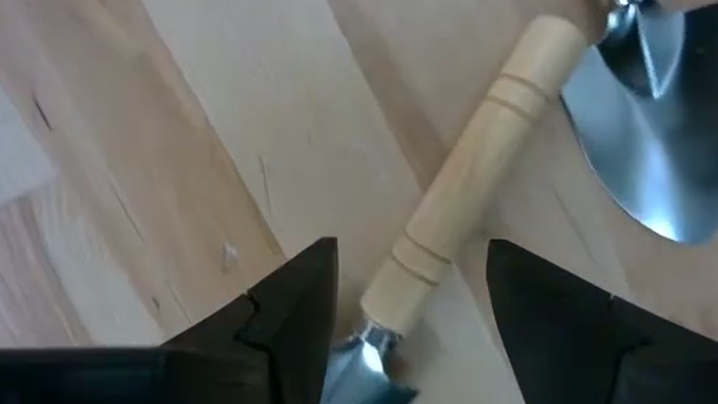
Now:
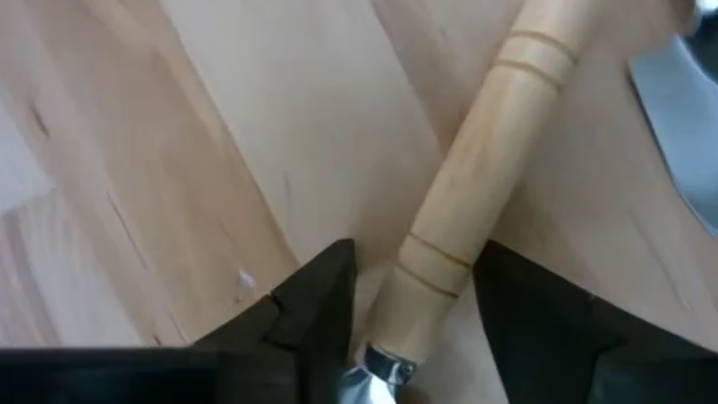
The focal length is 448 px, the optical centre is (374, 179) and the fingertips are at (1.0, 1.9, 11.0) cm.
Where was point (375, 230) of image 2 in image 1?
[344, 211]
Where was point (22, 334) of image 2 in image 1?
[40, 301]
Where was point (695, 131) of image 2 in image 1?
[605, 122]
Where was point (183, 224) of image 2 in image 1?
[175, 206]
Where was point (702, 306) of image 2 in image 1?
[607, 259]
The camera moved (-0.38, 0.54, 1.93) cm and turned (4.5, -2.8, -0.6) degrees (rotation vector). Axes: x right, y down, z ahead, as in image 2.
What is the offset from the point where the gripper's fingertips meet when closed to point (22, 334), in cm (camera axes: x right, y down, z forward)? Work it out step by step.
In image 1: (40, 301)
Lens distortion: small
With the camera's turn undone = (40, 301) rotated by (-4.5, 2.8, 0.6) degrees = (64, 331)
Disparity in x = 64 - 22 = 42 px
Pixels from centre = 64 - 374 = -310 px
Depth = (focal length * move right - pixels from centre * move ahead) / disparity = (448 * (-0.38) - (-310) * 1.93) / 42 = (-170.24 - (-598.3)) / 42 = 428.06 / 42 = 10.2 cm
Right of the camera = (x - centre x) * depth / focal length = (22 - 374) * 10.2 / 448 = -8.0 cm
Down from the camera = (y - centre y) * depth / focal length = (334 - 179) * 10.2 / 448 = 3.5 cm
Offset = (right, down, depth) - fingertips = (-8.0, 3.5, 10.2) - (1.0, 1.9, 11.0) = (-9.0, 1.6, -0.8) cm
If I closed now, would that point be between the fingertips? no
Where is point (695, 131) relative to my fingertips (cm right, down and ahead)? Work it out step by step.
In image 1: (605, 122)
Lens distortion: small
With the camera's turn undone = (605, 122) rotated by (-4.5, 2.8, 0.6) degrees = (632, 159)
Disparity in x = 632 - 695 = -63 px
Pixels from centre = 632 - 374 = 258 px
Depth = (focal length * move right - pixels from centre * move ahead) / disparity = (448 * (-0.38) - 258 * 1.93) / (-63) = (-170.24 - 497.94) / (-63) = -668.18 / (-63) = 10.6 cm
Right of the camera = (x - centre x) * depth / focal length = (695 - 374) * 10.6 / 448 = 7.6 cm
Down from the camera = (y - centre y) * depth / focal length = (131 - 179) * 10.6 / 448 = -1.1 cm
Offset = (right, down, depth) - fingertips = (7.6, -1.1, 10.6) - (1.0, 1.9, 11.0) = (6.6, -3.0, -0.4) cm
If I closed now, would that point be between the fingertips? no
